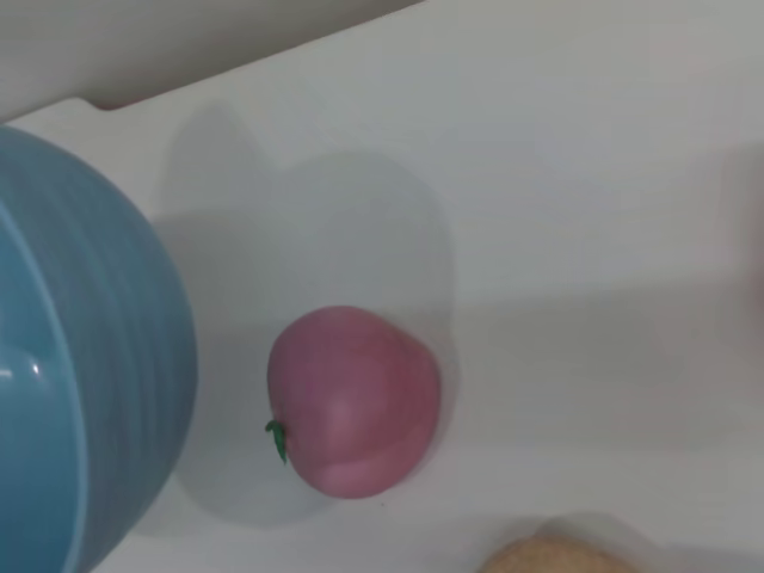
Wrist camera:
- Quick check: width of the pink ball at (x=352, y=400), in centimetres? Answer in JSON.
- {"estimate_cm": 6}
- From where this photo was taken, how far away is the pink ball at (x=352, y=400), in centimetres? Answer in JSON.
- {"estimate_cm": 22}
